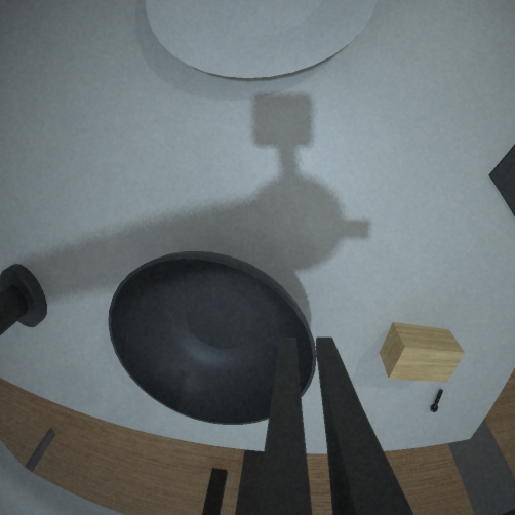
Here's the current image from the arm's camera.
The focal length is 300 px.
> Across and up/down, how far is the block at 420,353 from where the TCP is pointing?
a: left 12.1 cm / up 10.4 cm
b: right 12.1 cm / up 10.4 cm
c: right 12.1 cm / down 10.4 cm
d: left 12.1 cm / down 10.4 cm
c: right 12.1 cm / down 10.4 cm
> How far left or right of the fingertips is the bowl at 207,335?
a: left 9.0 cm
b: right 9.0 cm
a: left 9.0 cm
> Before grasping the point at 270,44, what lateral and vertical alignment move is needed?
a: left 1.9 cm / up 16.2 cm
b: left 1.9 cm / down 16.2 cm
a: left 1.9 cm / up 16.2 cm
